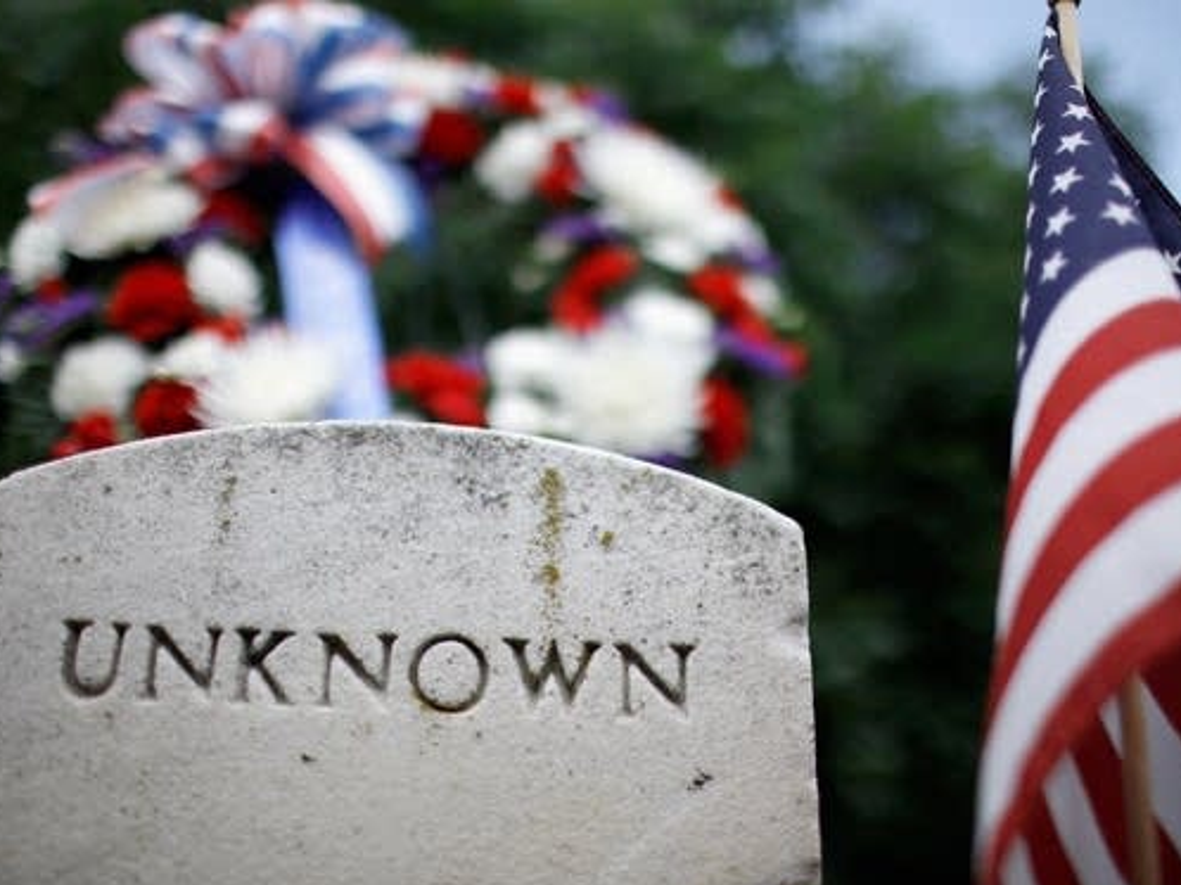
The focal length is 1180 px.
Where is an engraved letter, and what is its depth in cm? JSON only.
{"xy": [551, 670], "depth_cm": 48.7}
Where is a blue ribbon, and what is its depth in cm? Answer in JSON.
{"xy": [330, 300], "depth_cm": 77.6}
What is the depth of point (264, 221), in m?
0.87
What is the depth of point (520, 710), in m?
0.48
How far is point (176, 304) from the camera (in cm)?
71.1
